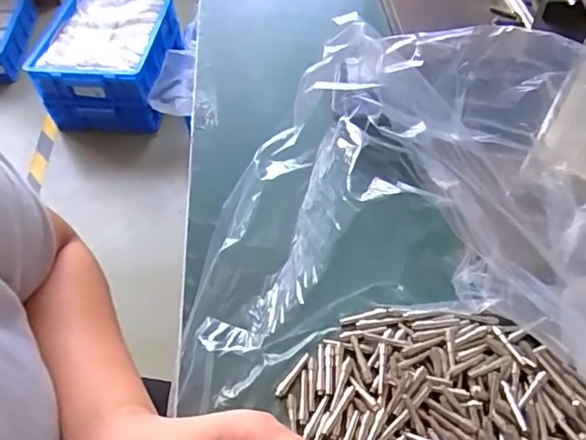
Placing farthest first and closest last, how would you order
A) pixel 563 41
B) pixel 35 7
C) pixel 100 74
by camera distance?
pixel 35 7
pixel 100 74
pixel 563 41

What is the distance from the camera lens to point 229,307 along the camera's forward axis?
12.80 inches

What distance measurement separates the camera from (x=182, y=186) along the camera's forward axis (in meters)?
1.47

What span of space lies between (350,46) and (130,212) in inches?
51.21

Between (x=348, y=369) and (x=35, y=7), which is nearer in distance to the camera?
(x=348, y=369)

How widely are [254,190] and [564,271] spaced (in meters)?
0.20

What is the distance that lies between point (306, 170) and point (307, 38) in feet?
0.68

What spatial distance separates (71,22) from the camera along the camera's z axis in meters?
1.54

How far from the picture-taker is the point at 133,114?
1.47 meters

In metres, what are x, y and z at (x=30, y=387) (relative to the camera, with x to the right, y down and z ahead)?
(-0.121, 0.077, 0.252)

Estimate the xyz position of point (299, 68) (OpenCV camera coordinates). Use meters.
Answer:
(0.006, -0.139, 0.473)

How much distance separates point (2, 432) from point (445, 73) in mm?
282

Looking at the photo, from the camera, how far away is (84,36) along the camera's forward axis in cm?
149.7

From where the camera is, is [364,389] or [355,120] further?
[355,120]

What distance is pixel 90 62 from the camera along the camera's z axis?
1442 millimetres

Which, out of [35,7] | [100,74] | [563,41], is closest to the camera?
[563,41]

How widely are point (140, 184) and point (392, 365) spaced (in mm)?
1322

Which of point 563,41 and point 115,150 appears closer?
point 563,41

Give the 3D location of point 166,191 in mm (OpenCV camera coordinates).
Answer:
(-355, -82, 1489)

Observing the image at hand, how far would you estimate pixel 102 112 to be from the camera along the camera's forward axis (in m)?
1.48

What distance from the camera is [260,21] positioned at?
1.736ft

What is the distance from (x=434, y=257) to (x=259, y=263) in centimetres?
10.7

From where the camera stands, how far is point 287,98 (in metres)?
0.45
